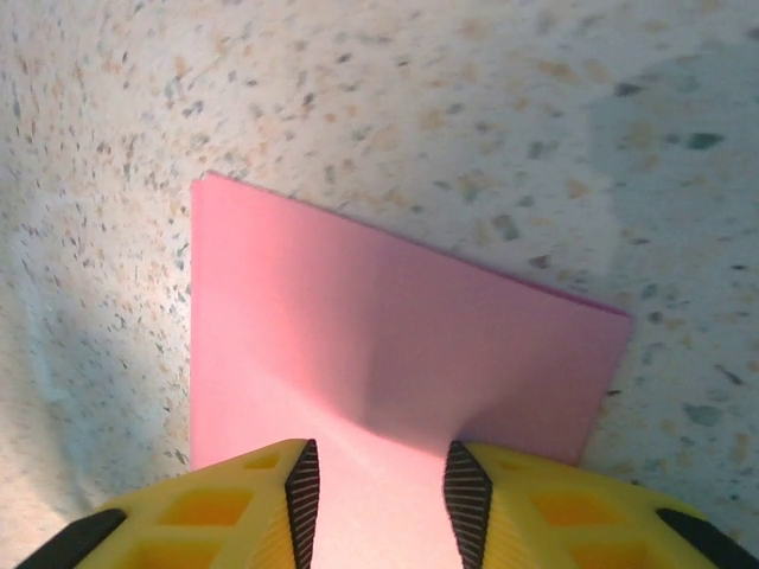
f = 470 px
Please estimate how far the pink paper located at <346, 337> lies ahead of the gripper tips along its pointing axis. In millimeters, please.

15 mm from the fingertips.

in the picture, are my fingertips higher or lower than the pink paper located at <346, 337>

The fingertips are lower in the picture.

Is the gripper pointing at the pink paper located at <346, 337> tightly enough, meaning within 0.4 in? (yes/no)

No

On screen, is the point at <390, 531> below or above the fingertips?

In the photo, the point at <390, 531> is below the fingertips.

